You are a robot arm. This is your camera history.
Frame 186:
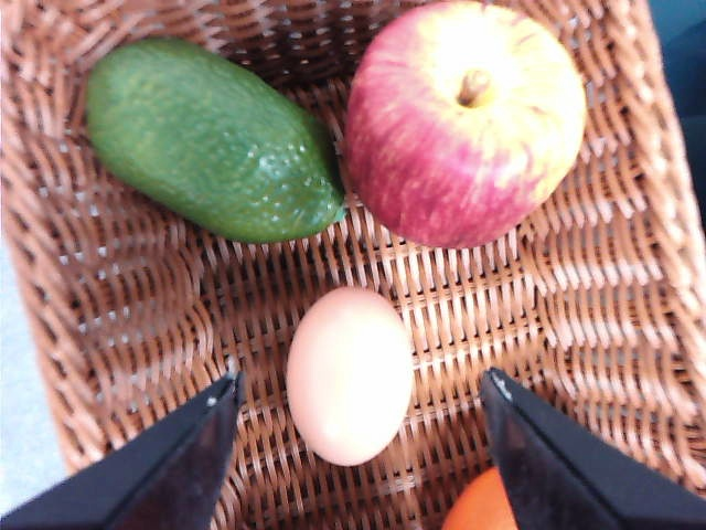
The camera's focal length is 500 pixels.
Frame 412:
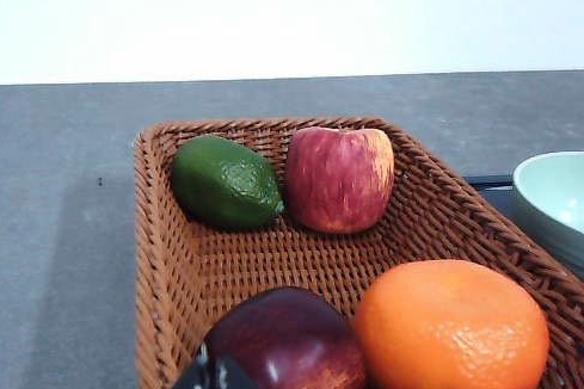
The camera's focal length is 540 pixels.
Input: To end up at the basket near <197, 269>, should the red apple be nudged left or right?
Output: Left
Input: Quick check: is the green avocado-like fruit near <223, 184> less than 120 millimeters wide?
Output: Yes
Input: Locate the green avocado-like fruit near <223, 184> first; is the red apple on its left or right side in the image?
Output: Right
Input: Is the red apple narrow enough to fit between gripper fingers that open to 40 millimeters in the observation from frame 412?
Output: No
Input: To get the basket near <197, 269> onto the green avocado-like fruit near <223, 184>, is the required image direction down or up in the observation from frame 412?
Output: Up
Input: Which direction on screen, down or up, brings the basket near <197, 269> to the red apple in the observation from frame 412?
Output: Up
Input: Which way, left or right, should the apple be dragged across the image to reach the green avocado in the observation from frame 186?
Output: Left
